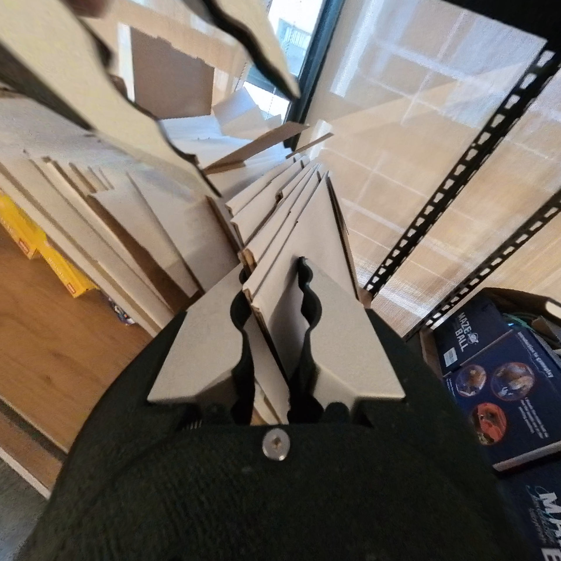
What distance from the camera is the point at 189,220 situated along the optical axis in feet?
0.655

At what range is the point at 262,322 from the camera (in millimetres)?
97

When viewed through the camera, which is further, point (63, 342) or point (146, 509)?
point (63, 342)

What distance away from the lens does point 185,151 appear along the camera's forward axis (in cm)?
26.4

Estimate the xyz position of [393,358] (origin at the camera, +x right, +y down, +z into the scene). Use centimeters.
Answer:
(3.5, 2.4, 7.4)

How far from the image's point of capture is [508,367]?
38.0 centimetres

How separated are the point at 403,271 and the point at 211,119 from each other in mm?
596

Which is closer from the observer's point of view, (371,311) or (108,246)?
(371,311)

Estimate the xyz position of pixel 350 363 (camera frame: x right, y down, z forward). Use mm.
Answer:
(22, 25, 72)

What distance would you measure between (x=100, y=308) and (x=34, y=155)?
215 mm

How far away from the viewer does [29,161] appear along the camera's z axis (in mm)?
190

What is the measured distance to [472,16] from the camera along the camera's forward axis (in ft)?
1.344

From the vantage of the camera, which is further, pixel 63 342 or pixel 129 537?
pixel 63 342

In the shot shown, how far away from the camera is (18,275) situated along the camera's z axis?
1.087ft

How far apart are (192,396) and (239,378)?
0.014m

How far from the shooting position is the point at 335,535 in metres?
0.039

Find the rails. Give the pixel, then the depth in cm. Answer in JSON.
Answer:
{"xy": [455, 194], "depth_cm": 49.3}

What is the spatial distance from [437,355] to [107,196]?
26.32 inches
